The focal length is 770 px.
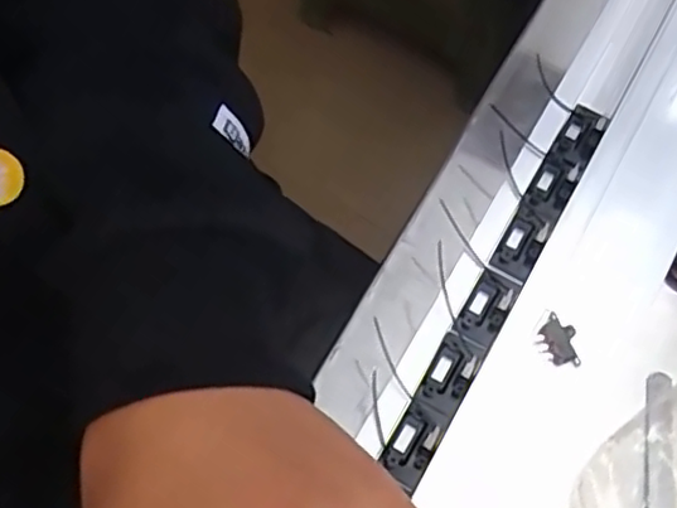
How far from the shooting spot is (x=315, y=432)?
0.809ft

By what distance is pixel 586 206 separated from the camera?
72.9 centimetres

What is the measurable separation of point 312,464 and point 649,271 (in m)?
0.59

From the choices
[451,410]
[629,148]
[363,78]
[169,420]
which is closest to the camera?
[169,420]

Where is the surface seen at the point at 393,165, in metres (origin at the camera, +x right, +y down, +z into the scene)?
(0.107, -0.169, 1.484)

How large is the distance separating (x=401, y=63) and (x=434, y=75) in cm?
8.0

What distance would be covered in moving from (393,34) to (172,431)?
3.930ft

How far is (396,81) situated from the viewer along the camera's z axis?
1.40 metres

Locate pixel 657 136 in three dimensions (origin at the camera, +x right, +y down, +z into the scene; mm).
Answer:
(278, -103, 658)

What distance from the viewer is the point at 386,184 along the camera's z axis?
5.000 feet

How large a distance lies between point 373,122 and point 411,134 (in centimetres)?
9.2

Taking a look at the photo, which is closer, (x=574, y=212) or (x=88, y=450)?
(x=88, y=450)

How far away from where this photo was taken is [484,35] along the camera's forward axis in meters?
1.19

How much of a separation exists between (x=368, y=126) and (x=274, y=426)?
1.29 m

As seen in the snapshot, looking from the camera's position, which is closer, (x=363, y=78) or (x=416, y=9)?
(x=416, y=9)

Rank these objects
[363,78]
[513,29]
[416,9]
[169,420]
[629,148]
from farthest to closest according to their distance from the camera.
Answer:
1. [363,78]
2. [416,9]
3. [513,29]
4. [629,148]
5. [169,420]

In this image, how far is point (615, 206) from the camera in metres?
0.72

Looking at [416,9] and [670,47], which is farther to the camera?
[416,9]

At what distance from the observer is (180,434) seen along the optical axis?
0.23 meters

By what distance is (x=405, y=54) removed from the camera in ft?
4.41

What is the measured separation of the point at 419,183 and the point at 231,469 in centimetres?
127.4

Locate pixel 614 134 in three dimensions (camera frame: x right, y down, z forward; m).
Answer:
(0.244, -0.106, 0.669)

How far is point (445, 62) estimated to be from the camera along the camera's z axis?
1.27 meters
